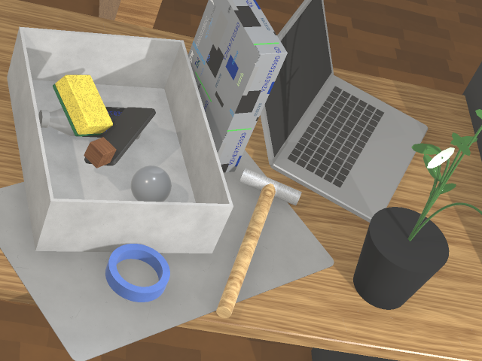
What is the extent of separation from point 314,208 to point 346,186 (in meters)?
0.088

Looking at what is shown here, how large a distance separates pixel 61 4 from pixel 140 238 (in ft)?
6.744

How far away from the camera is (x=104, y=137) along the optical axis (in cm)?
214.6

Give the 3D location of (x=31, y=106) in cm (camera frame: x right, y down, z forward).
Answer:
(-34.3, -12.1, 206.1)

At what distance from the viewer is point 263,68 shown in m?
2.074

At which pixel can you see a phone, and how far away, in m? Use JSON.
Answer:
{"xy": [126, 130], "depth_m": 2.137}

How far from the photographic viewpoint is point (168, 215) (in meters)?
2.008

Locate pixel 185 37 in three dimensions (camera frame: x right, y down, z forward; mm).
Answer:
(-109, -283, 2487)

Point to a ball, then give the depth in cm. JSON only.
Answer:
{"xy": [151, 184], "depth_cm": 208.8}

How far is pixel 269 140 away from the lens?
226.6 cm

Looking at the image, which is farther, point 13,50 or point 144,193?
point 13,50

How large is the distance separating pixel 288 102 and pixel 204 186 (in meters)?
0.285

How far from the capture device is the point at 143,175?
2095 millimetres

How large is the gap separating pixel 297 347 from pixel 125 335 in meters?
1.398

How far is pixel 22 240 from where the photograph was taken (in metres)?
2.004

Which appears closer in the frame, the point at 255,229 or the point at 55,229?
the point at 55,229

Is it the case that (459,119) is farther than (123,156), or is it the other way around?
(459,119)

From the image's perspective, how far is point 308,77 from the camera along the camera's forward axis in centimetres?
240.9

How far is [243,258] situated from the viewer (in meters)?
2.090
